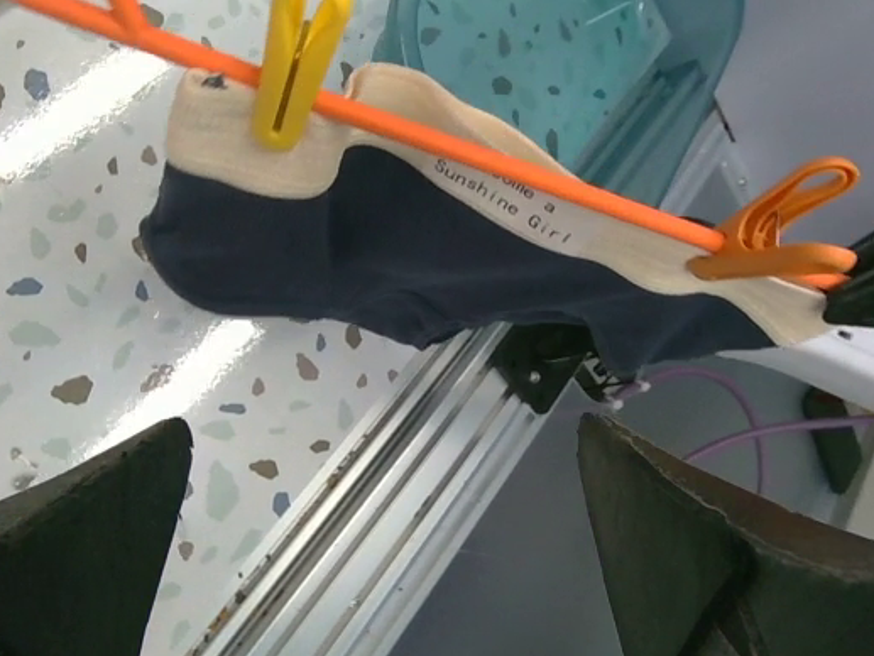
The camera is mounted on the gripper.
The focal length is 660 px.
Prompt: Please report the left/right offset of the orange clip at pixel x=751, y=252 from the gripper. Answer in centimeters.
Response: right 10.5 centimeters

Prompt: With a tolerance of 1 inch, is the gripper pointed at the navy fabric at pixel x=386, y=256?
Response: no

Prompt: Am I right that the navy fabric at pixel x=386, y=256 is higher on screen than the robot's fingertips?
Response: yes

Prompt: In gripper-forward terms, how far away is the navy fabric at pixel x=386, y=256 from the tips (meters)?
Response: 0.119 meters

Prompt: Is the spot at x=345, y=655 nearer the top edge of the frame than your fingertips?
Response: no

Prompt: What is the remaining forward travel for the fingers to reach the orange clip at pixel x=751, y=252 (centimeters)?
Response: 6.0 centimeters

